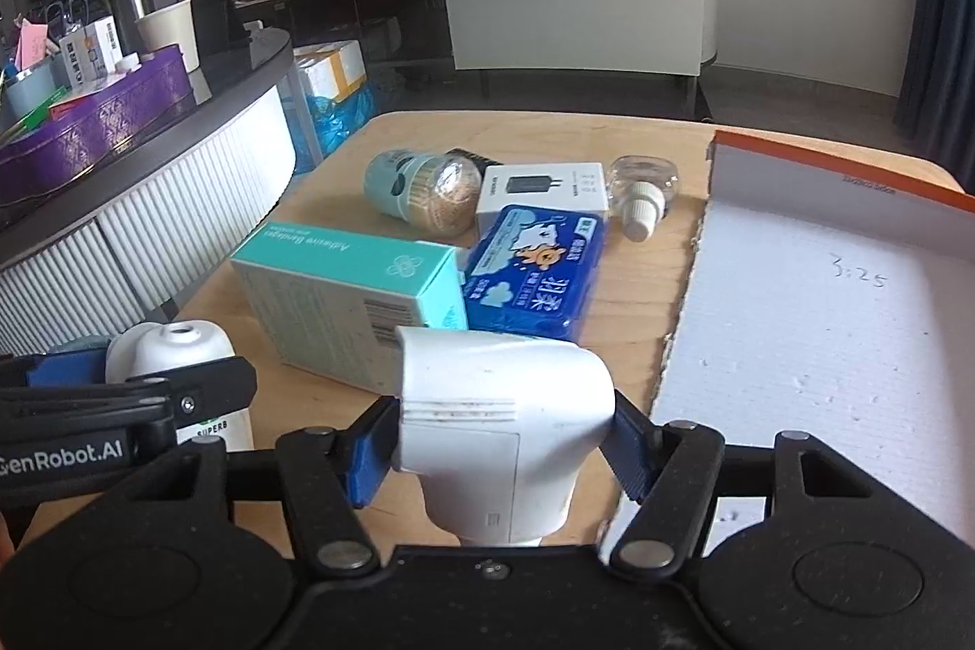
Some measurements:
Would tapping the orange-rimmed box at pixel x=839, y=322 from the right move it closer to the middle of the image?
A. no
B. yes
Answer: B
Where would you grab the orange-rimmed box at pixel x=839, y=322, its left or right side, to pull it in toward the middle of the image?
A. right
B. left
Answer: B
